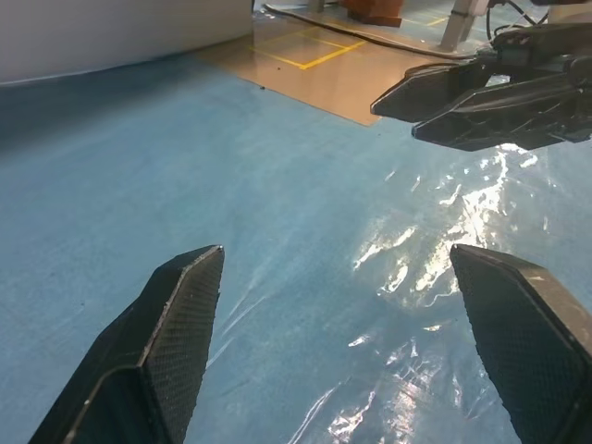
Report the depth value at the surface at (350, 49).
approximately 64.2 cm
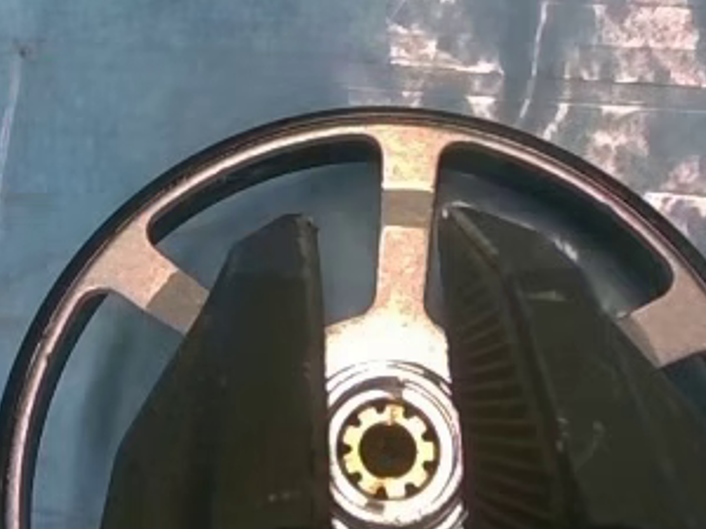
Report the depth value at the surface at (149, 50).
approximately 13.4 cm
